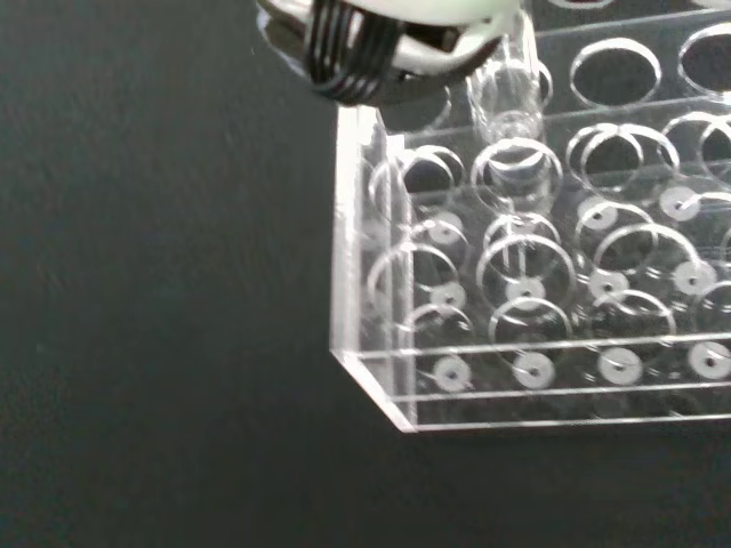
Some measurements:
**Question:** Looking at this photo, is the rack near (514, 298) or pixel (143, 74) farther from where the picture was taken?
[A] the rack near (514, 298) [B] pixel (143, 74)
**Answer:** [B] pixel (143, 74)

**Question:** If I'm looking through this camera, how far away is pixel (101, 270)?
[A] 13.2cm [B] 26.5cm
**Answer:** [B] 26.5cm

**Question:** Estimate how far from the lens pixel (289, 232) is.
[A] 14.8cm [B] 25.2cm
**Answer:** [B] 25.2cm

**Question:** Pixel (442, 443) is how far from the camera?
[A] 62.2cm [B] 30.0cm [C] 43.2cm [D] 20.8cm
**Answer:** [D] 20.8cm

**Question:** Give me the direct distance from pixel (565, 416) to the rack near (514, 298).
[A] 0.8cm [B] 3.9cm [C] 1.8cm [D] 8.4cm
**Answer:** [B] 3.9cm

**Question:** whats closer to the camera pixel (565, 416) or pixel (26, 73)
[A] pixel (565, 416) [B] pixel (26, 73)
**Answer:** [A] pixel (565, 416)

